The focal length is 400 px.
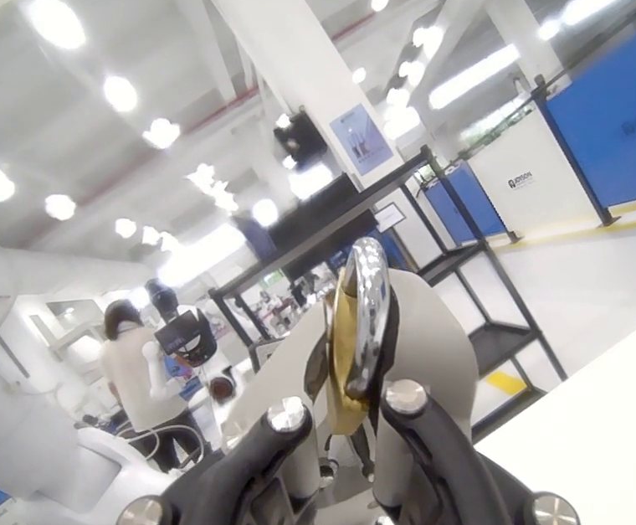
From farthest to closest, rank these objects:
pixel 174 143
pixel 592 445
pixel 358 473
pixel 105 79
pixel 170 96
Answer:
pixel 174 143 > pixel 170 96 > pixel 105 79 > pixel 592 445 > pixel 358 473

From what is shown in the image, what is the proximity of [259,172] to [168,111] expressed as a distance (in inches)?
54.01

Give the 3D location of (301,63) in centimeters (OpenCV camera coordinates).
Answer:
(-14.2, -164.5, 354.8)

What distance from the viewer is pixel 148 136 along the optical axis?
5447 millimetres

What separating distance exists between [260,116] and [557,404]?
237.35 inches

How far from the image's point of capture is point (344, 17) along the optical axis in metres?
5.360

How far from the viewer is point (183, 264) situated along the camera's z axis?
6.440 meters

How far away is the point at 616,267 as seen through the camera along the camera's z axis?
7.437ft

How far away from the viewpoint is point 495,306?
2.831 metres

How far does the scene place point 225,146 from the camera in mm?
6160

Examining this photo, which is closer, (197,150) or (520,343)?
(520,343)

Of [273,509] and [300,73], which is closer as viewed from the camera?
[273,509]

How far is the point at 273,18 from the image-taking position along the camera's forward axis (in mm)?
3518

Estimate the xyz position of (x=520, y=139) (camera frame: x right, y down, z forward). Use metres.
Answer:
(1.780, -1.099, 3.536)

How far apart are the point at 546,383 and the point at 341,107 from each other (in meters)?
2.778

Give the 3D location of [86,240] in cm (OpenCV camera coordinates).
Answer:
(-353.3, -31.3, 644.2)

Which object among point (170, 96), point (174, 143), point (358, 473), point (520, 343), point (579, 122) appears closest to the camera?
point (358, 473)

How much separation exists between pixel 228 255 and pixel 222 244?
0.625 feet

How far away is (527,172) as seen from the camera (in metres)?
3.674

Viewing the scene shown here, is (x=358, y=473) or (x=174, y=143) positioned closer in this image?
(x=358, y=473)

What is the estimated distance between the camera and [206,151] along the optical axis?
6.135 meters

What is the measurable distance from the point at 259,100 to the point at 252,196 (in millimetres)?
1309

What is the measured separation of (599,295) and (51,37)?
477.0 centimetres
